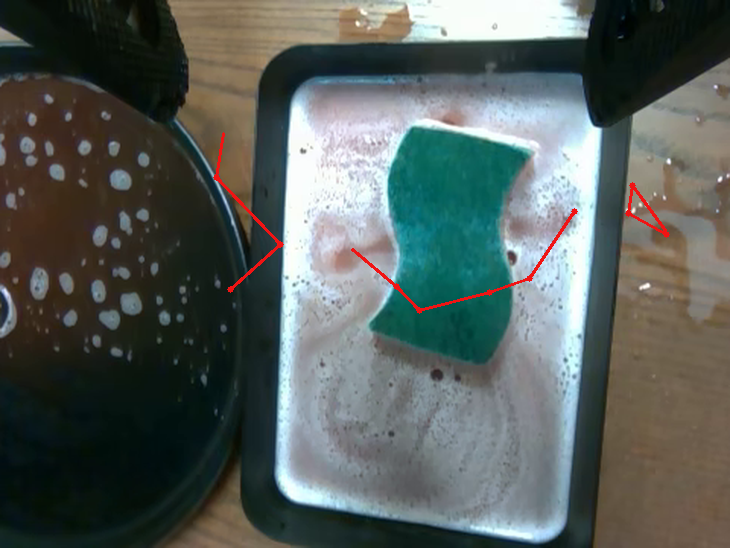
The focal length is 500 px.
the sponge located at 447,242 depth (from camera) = 26.4 cm
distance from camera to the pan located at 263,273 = 30.1 cm
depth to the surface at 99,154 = 33.5 cm
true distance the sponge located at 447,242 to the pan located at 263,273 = 11.3 cm
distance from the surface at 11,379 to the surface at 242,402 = 18.4 cm
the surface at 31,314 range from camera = 35.5 cm
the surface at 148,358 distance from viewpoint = 33.3 cm
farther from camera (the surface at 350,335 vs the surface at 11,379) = the surface at 11,379
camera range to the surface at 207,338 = 32.1 cm
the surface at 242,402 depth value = 31.2 cm
